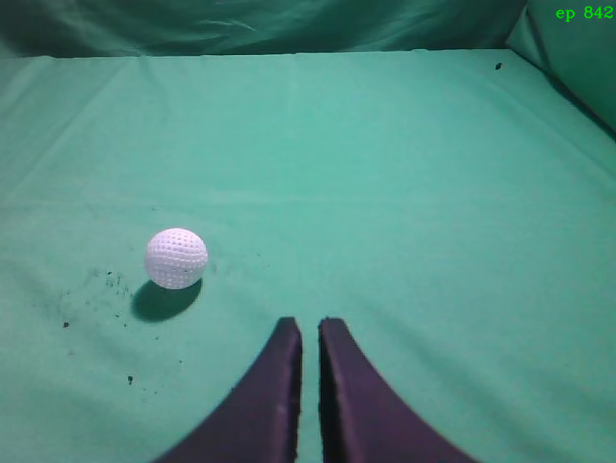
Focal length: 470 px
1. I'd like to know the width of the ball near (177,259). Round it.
0.04 m.
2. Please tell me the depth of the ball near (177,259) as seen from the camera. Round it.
0.29 m.
